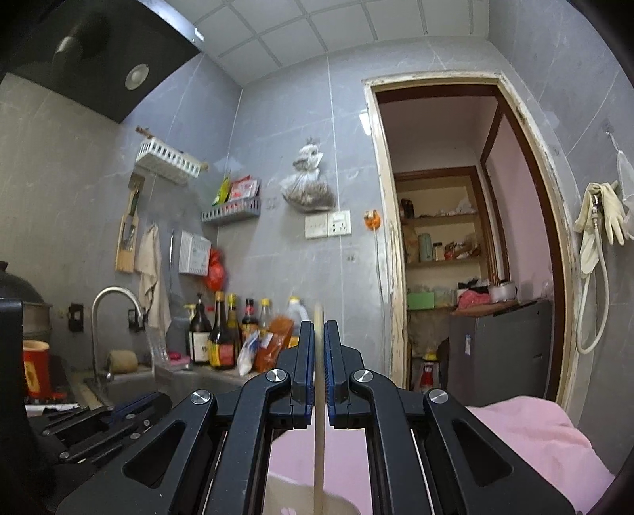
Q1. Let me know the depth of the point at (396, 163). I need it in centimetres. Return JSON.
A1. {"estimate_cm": 205.1}

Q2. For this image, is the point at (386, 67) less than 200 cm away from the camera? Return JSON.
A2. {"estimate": true}

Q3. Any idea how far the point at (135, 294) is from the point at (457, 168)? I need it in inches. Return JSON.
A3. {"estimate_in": 96.2}

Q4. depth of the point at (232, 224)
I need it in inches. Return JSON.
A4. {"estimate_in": 41.6}

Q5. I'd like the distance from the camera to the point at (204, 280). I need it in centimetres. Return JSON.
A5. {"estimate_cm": 95.2}

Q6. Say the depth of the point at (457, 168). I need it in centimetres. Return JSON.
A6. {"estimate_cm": 182.2}

